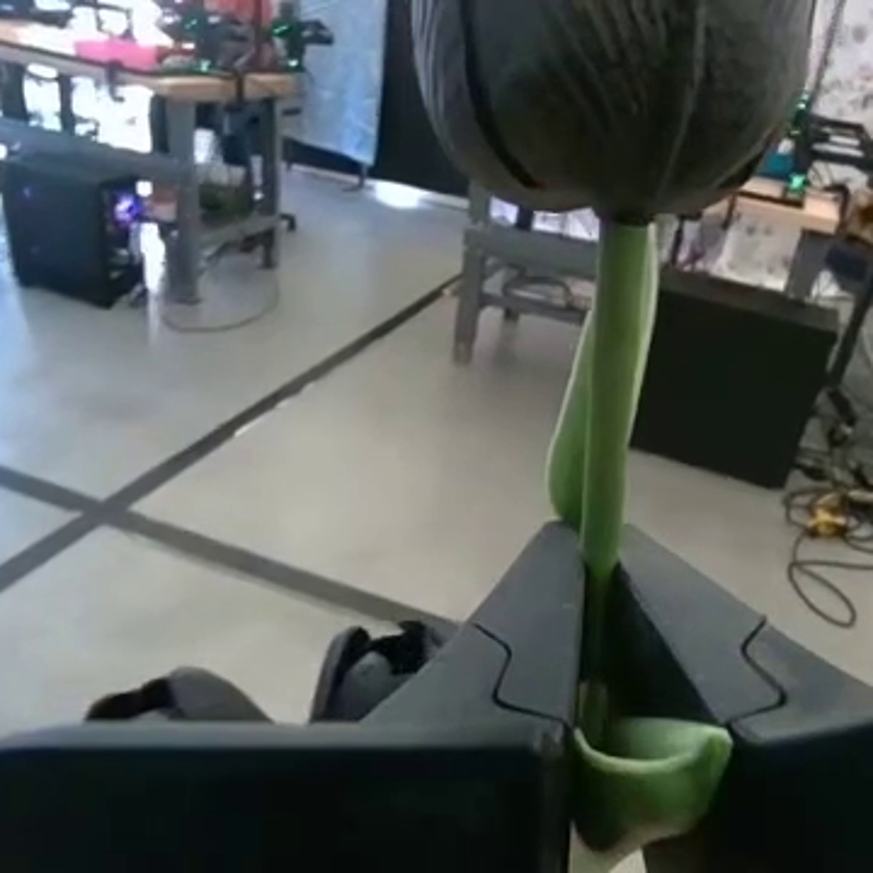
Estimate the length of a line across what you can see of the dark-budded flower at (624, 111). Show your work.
Real size ≈ 3.9 cm
Endpoints: (430, 111), (786, 111)
Size in the image = 786 − 430 = 356 px
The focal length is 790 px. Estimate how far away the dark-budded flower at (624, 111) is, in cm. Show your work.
Depth = focal length × real size / size in the image = 790 × 3.9 / 356 = 8.7 cm
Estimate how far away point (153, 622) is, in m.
1.669
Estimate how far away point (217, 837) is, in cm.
3.4
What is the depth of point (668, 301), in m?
2.349
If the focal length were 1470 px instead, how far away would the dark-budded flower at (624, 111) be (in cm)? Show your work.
Depth = focal length × real size / size in the image = 1470 × 3.9 / 356 = 16.1 cm
